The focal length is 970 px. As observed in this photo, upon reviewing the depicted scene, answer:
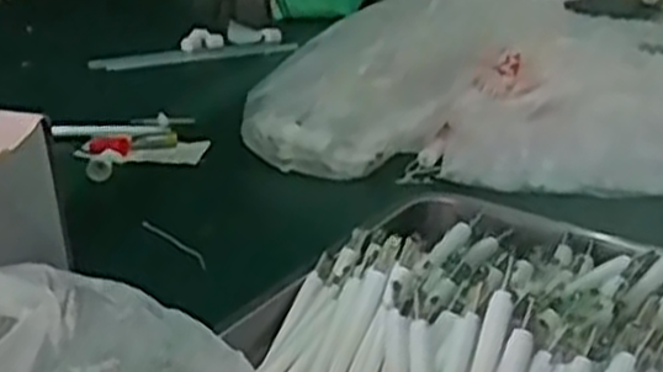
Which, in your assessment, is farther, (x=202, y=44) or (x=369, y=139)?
(x=202, y=44)

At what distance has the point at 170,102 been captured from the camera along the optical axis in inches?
50.86

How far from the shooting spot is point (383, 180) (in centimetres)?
89.3

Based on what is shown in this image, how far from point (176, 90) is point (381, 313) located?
87.3 cm

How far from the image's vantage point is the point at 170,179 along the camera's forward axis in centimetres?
94.3

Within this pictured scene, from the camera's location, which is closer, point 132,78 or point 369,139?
point 369,139

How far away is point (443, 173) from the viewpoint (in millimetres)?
886

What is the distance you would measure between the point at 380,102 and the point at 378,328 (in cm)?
56.8

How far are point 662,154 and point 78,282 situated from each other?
65.8cm

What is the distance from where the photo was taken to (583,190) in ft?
2.816

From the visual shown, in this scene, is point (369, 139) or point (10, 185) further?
point (369, 139)

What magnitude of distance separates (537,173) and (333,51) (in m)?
0.282

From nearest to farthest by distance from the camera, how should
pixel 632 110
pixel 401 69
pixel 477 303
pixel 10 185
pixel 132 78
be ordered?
1. pixel 477 303
2. pixel 10 185
3. pixel 632 110
4. pixel 401 69
5. pixel 132 78

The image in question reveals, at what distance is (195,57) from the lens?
51.96 inches

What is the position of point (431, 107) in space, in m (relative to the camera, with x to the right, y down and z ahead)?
(0.097, -0.075, 0.930)

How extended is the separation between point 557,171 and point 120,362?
1.924 ft

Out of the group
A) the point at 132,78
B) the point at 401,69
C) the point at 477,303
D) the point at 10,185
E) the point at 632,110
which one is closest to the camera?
the point at 477,303

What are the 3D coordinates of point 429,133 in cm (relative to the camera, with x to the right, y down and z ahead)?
(9.5, -5.1, 93.9)

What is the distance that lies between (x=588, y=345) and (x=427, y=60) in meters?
0.548

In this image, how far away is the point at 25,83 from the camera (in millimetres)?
1236

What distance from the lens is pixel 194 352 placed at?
1.233ft

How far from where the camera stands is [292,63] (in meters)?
1.079

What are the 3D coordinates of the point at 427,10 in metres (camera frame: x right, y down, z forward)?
(0.092, -0.169, 0.936)
